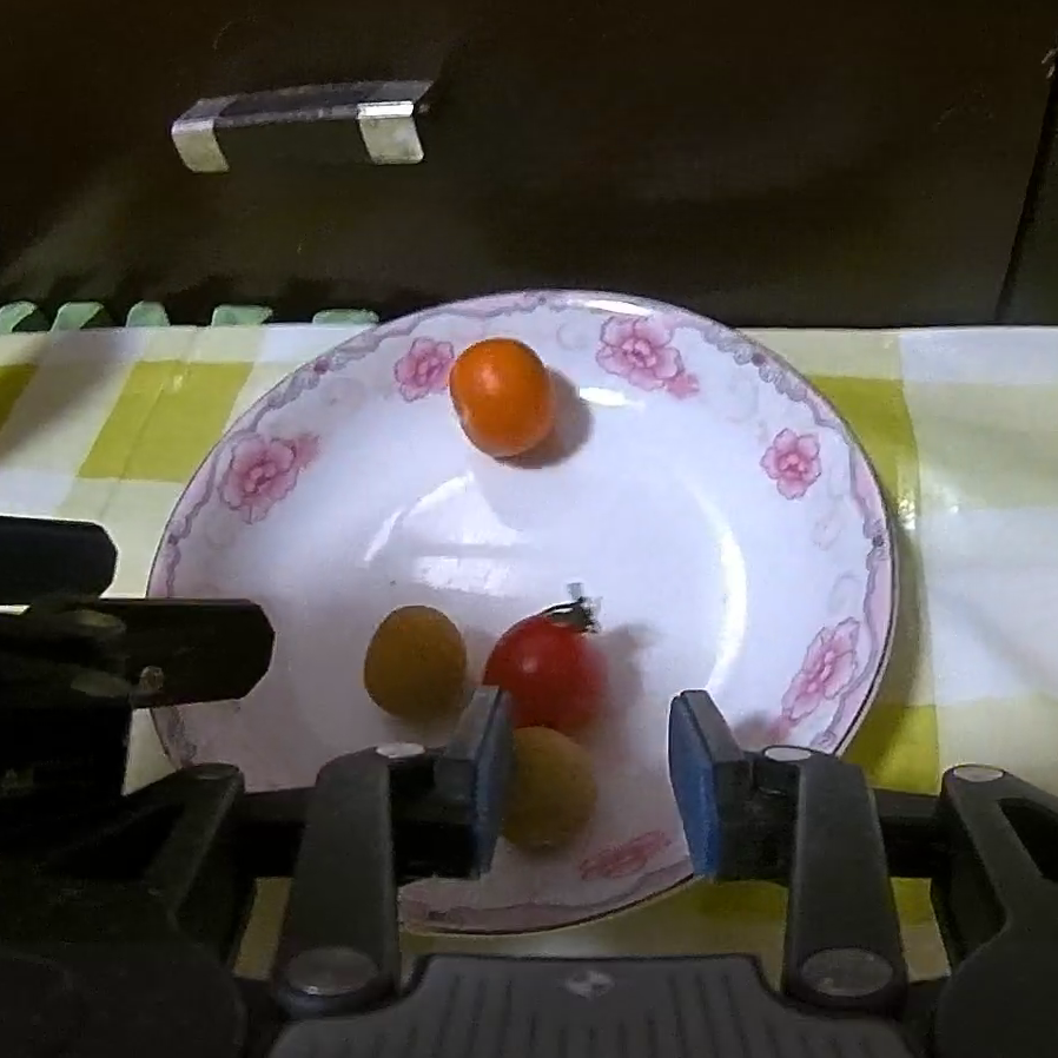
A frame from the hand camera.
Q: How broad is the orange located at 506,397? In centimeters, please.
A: Approx. 2.8 cm
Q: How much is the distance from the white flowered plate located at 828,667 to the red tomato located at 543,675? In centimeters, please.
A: Approx. 6.2 cm
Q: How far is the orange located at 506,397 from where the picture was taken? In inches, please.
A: Approx. 9.2 in
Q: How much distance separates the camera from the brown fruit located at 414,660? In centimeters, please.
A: Approx. 19.5 cm
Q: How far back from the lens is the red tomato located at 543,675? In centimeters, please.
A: Approx. 18.7 cm
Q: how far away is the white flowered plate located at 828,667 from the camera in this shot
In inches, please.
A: Approx. 7.2 in
